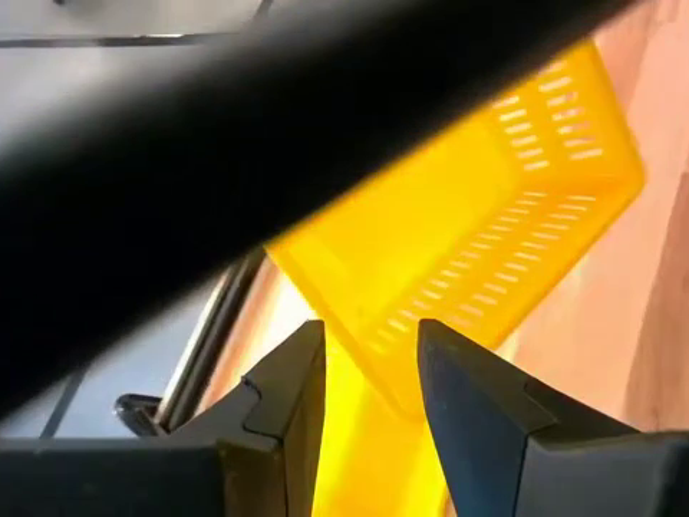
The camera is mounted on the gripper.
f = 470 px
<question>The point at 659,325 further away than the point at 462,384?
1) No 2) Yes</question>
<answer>2)</answer>
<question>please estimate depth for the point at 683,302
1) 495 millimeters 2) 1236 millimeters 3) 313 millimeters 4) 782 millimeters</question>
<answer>3)</answer>
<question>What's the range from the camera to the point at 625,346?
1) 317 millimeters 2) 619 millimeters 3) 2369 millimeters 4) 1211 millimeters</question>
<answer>1)</answer>
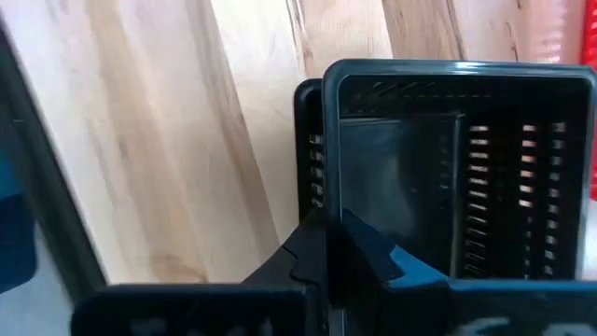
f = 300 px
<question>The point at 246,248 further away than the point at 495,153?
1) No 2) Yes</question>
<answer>2)</answer>
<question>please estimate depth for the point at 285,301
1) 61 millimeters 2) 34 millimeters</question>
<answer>2)</answer>
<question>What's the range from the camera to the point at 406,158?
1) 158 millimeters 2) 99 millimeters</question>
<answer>1)</answer>
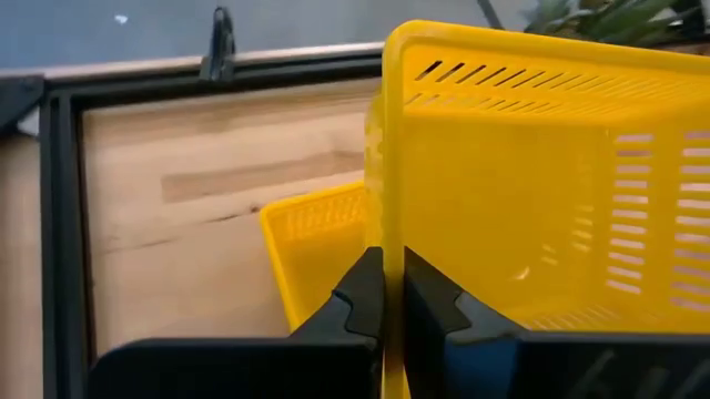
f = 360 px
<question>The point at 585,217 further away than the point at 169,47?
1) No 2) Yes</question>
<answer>1)</answer>
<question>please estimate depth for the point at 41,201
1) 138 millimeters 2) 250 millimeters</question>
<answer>2)</answer>
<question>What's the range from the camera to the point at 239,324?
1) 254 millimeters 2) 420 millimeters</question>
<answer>1)</answer>
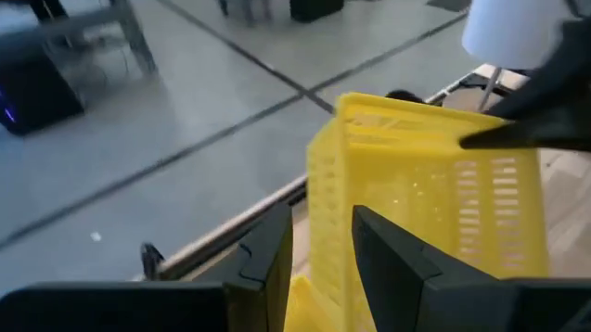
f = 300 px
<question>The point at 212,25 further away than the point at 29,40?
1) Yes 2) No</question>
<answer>1)</answer>
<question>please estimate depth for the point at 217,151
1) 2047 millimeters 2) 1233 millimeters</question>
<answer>1)</answer>
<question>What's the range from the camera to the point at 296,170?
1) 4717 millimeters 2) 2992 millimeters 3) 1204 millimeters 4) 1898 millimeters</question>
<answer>4)</answer>
